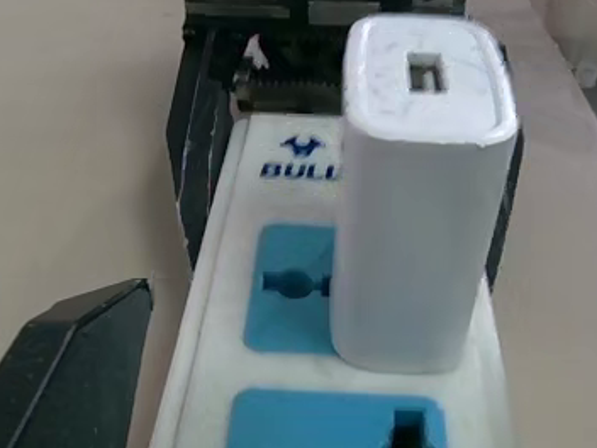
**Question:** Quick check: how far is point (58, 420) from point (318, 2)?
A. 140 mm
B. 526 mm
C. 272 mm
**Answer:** A. 140 mm

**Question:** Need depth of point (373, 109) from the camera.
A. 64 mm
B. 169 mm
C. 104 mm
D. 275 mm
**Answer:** C. 104 mm

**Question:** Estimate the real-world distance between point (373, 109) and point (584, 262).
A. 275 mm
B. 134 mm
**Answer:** B. 134 mm

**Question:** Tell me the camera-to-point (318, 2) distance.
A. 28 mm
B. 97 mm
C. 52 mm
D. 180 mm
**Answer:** D. 180 mm

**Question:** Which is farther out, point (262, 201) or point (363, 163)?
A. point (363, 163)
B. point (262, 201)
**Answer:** B. point (262, 201)

